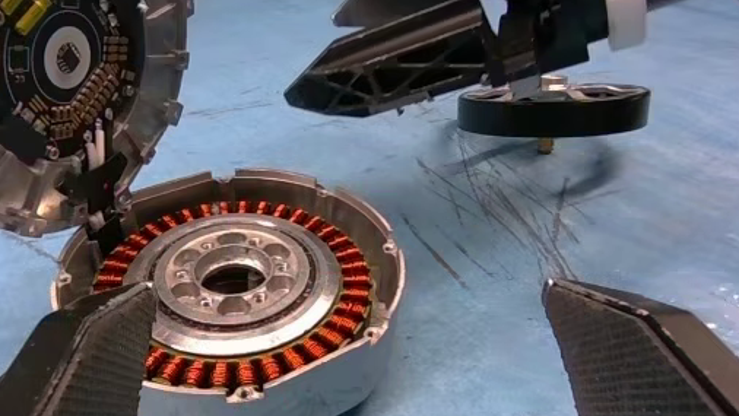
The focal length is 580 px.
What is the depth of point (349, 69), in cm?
17.8
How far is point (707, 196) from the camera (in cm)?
24.7
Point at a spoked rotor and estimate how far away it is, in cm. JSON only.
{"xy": [551, 111], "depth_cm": 24.3}
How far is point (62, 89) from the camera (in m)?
0.136
